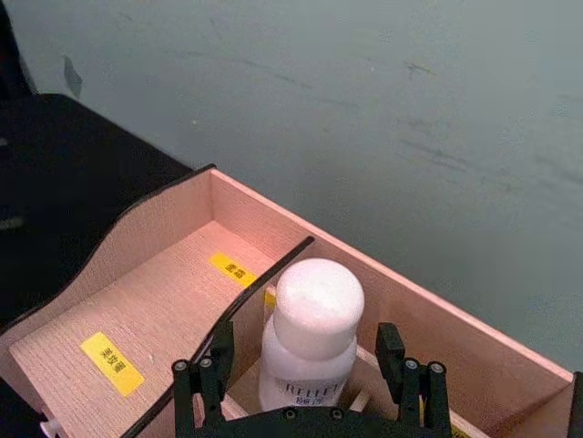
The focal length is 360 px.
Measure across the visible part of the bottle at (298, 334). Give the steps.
Real size: about 4.2 cm
Endpoints: (264, 329), (356, 344)
Size in the image = sqrt((356 - 264)^2 + (344 - 329)^2) = 93 px
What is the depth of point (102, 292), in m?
0.26
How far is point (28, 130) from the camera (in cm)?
58.5
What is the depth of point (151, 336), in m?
0.24
